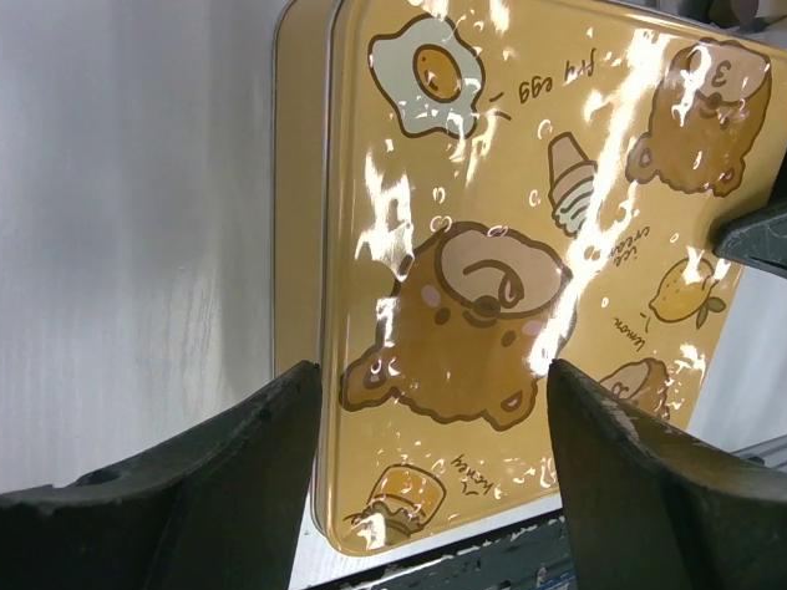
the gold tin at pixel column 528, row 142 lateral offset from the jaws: Right: 2.8 cm.
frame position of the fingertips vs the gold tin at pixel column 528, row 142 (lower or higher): Lower.
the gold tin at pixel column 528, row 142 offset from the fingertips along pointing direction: 5.4 cm.
